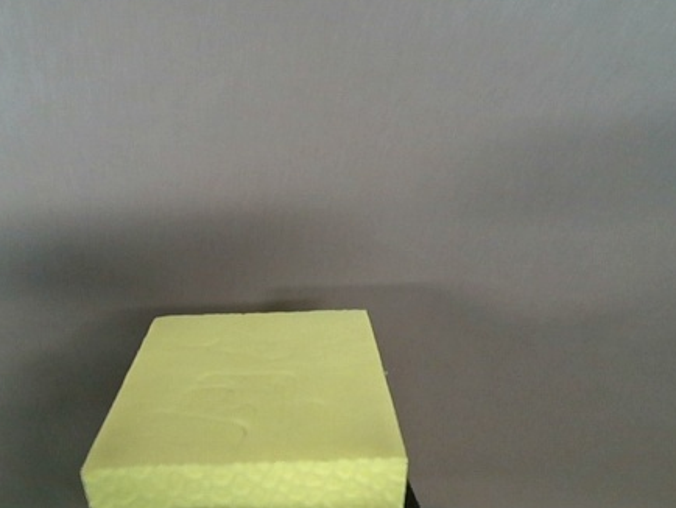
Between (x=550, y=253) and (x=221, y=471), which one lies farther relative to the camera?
(x=550, y=253)

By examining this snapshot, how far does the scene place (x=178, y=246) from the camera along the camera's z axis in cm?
21.5

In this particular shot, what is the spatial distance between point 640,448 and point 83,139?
0.232 m

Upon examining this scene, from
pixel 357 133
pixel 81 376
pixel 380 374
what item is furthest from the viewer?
pixel 81 376

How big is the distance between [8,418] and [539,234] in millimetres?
216

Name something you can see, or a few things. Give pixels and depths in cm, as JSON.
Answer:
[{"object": "yellow block", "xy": [248, 476], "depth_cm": 10.7}]

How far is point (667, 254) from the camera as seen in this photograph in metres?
0.212

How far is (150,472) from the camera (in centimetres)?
10.5

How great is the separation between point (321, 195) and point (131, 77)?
76mm

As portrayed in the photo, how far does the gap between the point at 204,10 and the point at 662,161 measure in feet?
0.521

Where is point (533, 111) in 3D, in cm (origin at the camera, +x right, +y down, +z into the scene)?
(6.4, -4.7, 20.0)

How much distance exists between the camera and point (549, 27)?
19.4 cm

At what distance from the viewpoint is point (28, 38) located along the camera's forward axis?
7.80 inches

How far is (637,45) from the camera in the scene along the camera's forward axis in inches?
7.68

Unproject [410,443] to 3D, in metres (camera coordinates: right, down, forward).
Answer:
(0.027, 0.072, 0.231)

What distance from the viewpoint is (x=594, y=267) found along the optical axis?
0.213 metres

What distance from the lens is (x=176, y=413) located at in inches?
4.70

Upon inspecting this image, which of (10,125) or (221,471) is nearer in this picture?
(221,471)
